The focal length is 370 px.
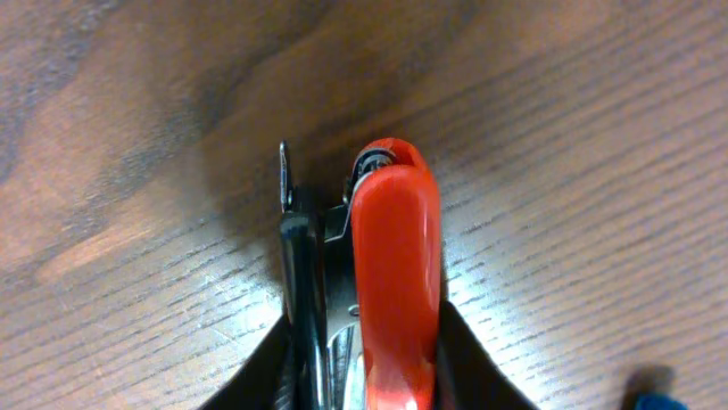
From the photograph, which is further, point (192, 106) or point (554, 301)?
point (554, 301)

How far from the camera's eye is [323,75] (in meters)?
0.074

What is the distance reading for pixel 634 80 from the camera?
7.4 cm

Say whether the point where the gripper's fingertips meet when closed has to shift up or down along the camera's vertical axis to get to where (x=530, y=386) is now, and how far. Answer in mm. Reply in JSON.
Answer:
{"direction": "down", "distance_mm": 19}

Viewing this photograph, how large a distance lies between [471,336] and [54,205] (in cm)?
9.7

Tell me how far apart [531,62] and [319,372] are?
78 mm

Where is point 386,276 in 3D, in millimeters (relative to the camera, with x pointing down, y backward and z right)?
(14, -71, 5)

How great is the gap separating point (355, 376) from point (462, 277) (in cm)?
3.5

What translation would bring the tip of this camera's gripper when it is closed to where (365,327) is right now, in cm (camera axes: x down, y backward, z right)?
(-1.0, 2.0, 0.1)

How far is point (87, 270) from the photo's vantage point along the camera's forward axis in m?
0.091

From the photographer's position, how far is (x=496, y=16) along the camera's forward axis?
0.070 meters

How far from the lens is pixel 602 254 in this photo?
0.091 meters

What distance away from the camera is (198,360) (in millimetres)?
103

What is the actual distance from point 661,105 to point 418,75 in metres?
0.052

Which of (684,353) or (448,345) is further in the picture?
(684,353)

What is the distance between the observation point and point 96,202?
84 millimetres

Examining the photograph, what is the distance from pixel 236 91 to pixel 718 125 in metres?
0.102

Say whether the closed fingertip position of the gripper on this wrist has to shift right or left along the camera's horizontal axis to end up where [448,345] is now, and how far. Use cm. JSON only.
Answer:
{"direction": "right", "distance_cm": 1.8}

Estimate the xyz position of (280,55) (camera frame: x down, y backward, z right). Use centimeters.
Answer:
(-2.9, -7.2, -1.6)

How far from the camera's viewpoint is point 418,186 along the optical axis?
0.068m

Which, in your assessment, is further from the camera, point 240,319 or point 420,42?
point 240,319

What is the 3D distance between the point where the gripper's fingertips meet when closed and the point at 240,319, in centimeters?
3.2

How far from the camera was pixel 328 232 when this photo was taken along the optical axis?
3.16 inches

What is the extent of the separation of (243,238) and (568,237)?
0.255ft

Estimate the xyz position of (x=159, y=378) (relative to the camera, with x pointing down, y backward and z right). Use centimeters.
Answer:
(5.0, -10.5, -5.8)
